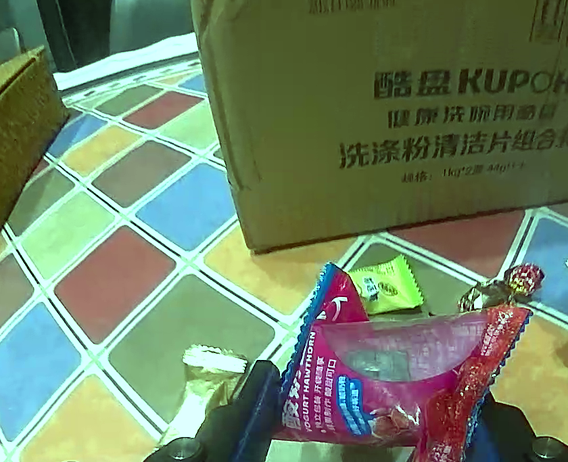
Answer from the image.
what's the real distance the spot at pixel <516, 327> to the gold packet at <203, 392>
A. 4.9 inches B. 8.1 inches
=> A
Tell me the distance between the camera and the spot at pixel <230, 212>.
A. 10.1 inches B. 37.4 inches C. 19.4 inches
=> A
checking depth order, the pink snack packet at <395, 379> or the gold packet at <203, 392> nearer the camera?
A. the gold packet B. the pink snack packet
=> B
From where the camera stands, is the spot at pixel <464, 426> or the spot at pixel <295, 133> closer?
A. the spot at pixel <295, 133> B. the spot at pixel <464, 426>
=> B
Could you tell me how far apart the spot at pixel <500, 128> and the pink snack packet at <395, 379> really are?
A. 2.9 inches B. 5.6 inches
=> B
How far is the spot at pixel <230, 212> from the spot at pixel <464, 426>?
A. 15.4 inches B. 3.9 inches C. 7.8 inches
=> C
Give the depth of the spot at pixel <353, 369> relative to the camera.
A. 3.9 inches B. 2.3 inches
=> A
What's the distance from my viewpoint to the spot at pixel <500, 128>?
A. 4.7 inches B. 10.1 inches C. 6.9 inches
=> C
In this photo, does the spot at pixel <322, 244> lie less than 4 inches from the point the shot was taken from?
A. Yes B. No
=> B
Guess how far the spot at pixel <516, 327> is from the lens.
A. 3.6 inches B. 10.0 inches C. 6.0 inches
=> A
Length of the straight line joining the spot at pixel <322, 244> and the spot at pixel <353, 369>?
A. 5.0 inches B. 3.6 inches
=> A
